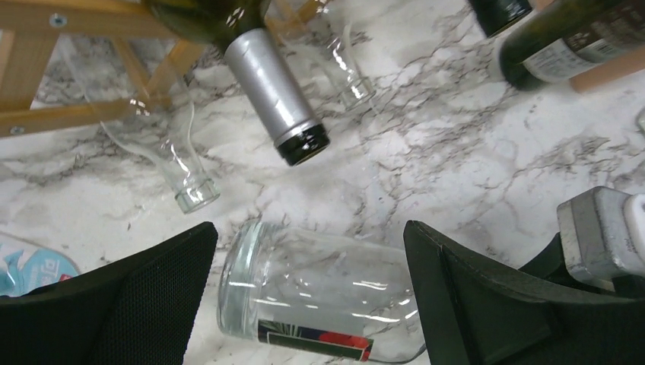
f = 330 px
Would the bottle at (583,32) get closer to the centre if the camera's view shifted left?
no

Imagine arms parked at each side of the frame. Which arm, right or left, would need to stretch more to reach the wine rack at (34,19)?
right

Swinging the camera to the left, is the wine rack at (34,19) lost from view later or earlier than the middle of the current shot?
later

